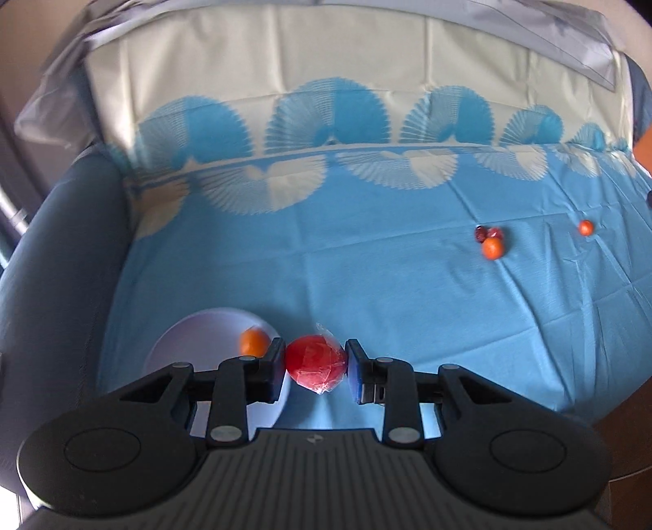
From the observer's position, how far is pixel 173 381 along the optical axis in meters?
0.08

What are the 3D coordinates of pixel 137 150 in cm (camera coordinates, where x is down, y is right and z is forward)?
(-25.1, -37.2, 50.7)

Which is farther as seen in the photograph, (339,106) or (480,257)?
(339,106)

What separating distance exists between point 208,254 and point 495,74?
746 millimetres

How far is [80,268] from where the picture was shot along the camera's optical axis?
36.9 cm

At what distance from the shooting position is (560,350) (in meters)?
0.32

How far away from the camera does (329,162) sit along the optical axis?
0.60m

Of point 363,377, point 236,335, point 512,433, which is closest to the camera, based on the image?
point 512,433

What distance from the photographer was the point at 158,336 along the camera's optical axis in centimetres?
39.3

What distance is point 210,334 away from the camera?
0.38 m

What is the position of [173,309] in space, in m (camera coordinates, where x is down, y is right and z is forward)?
(0.056, -0.219, 0.422)

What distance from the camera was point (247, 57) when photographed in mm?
455

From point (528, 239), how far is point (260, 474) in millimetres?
565

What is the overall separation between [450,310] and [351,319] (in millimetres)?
139

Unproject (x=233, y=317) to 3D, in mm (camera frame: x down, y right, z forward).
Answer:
(59, -110, 383)

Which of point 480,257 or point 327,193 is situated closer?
point 480,257

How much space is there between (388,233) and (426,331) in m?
0.18

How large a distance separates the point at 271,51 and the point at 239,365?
57.7 centimetres

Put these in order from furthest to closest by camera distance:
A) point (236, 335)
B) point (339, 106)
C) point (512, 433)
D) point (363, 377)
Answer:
point (339, 106), point (236, 335), point (363, 377), point (512, 433)

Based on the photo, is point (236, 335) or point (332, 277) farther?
point (332, 277)

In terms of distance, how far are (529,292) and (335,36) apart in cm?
56.7

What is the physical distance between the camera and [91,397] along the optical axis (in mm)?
315

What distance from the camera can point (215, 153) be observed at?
0.56 metres
